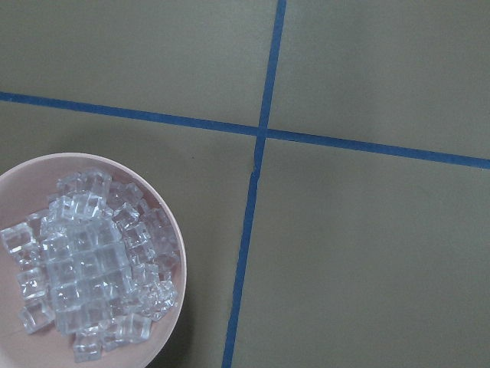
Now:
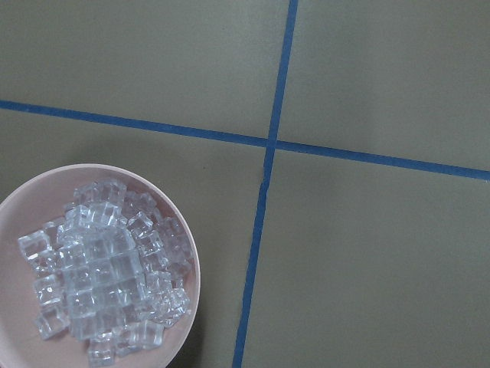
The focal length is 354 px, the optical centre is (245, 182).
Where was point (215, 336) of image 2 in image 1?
[205, 330]
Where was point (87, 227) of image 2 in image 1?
[71, 218]
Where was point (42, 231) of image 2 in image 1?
[25, 223]
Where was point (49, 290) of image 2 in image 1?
[33, 283]
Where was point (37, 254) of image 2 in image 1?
[21, 247]
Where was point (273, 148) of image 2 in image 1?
[264, 137]
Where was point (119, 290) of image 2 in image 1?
[105, 283]
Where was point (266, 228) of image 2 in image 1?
[257, 219]
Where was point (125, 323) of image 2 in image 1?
[112, 317]
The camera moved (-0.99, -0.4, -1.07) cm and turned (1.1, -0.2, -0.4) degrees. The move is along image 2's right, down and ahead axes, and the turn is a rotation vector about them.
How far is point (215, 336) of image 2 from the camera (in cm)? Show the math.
In image 1: (205, 330)
Lens distortion: small
Corrected for the turn = (205, 330) rotated by (-1.1, 0.2, 0.4) degrees = (205, 338)
Shift in x = 205 - 215 = -10 px
Pixels from centre = 205 - 245 = -40 px
Depth = (focal length * move right - pixels from centre * move ahead) / shift = (354 * (-0.99) - (-40) * (-1.07)) / (-10) = (-350.46 - 42.8) / (-10) = -393.26 / (-10) = 39.3 cm
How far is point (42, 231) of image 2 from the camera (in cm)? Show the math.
In image 1: (25, 223)
Lens distortion: small
Corrected for the turn = (25, 223) rotated by (-1.1, 0.2, 0.4) degrees = (26, 228)
Shift in x = 26 - 42 = -16 px
Pixels from centre = 26 - 245 = -219 px
Depth = (focal length * move right - pixels from centre * move ahead) / shift = (354 * (-0.99) - (-219) * (-1.07)) / (-16) = (-350.46 - 234.33) / (-16) = -584.79 / (-16) = 36.5 cm
